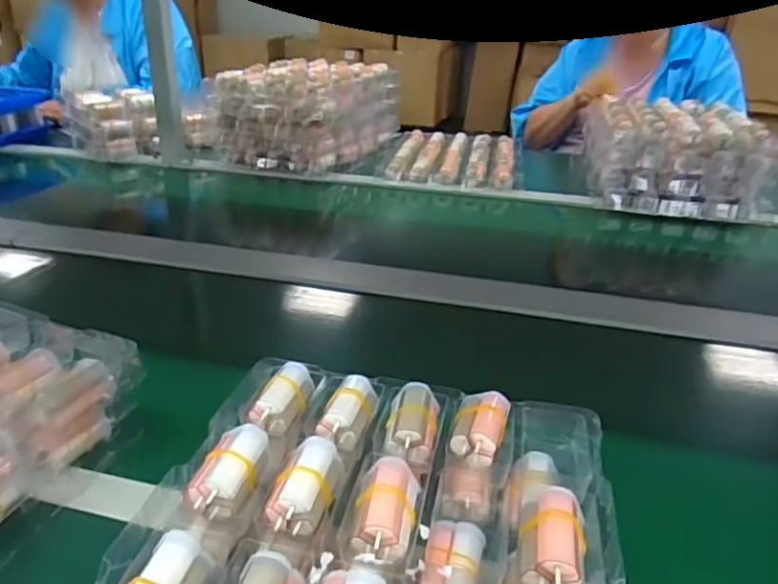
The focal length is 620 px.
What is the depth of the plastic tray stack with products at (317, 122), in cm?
128.5
